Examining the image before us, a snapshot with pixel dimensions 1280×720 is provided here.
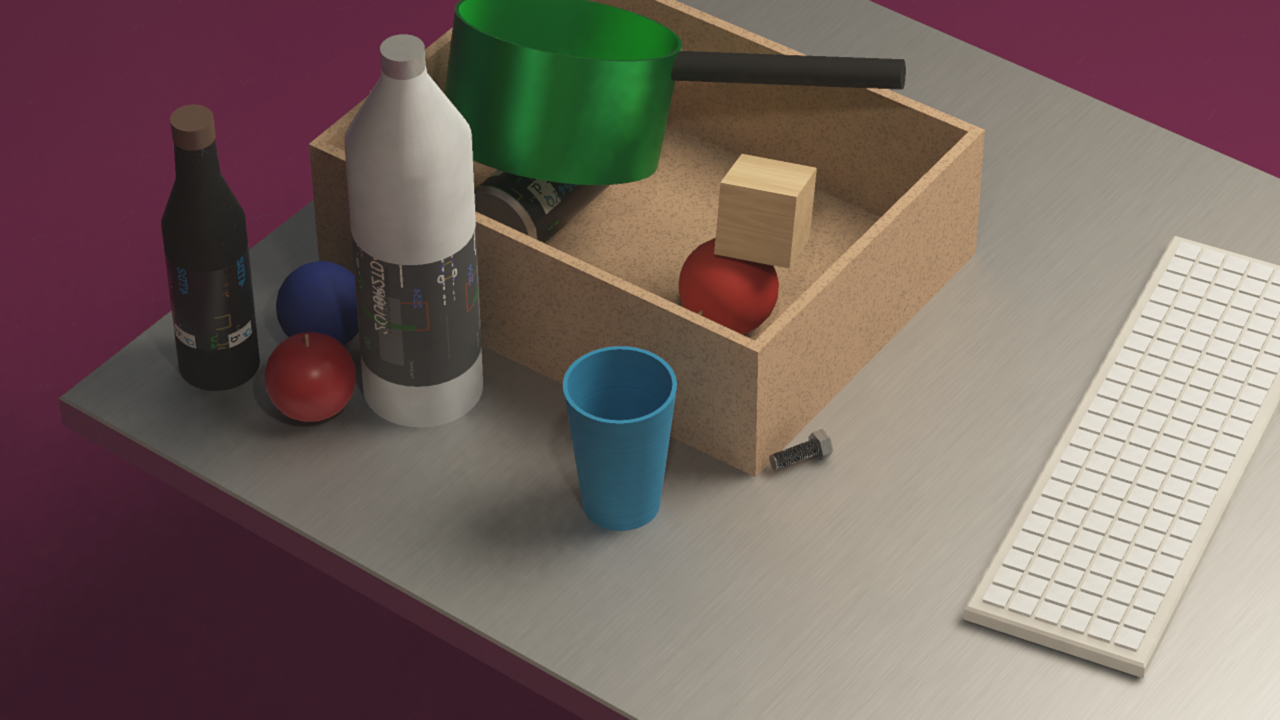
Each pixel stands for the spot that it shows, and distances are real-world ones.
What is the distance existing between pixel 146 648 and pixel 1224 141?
129.1 cm

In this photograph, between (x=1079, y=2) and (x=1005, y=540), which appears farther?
(x=1079, y=2)

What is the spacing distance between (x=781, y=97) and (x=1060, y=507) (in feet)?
1.42

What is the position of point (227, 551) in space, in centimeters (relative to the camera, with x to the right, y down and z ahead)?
(-38.6, 17.9, 342.3)

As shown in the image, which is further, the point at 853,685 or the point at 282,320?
the point at 282,320

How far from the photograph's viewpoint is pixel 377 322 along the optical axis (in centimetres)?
259.5

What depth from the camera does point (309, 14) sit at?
404.0cm

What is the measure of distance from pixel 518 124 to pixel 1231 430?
55.6 cm

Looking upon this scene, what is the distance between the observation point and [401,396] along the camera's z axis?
8.641ft

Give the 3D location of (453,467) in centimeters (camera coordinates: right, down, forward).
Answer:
(-13.3, 7.7, 262.1)

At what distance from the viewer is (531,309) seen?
8.715ft

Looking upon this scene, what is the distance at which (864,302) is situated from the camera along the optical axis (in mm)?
2651

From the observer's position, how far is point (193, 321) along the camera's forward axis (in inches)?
103.88

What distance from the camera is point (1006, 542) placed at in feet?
8.34

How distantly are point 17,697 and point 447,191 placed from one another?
976 mm

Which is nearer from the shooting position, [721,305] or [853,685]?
[853,685]

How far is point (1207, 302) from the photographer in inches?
107.19
